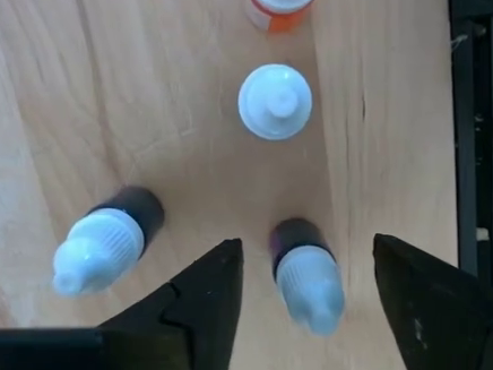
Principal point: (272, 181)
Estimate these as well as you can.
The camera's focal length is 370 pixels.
(1) Hey, could you tell me where the small bottle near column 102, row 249 sits relative to the gripper camera? Give me x, y, z in metres, with the axes defined as x forward, y left, z up.
Solution: (0.081, 0.038, -0.015)
